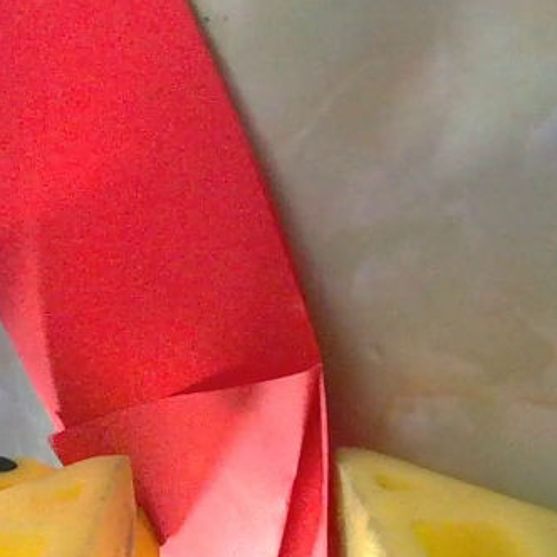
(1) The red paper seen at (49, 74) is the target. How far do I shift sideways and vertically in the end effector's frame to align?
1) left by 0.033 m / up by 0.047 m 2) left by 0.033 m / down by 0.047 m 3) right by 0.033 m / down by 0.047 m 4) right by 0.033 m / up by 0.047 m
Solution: 1
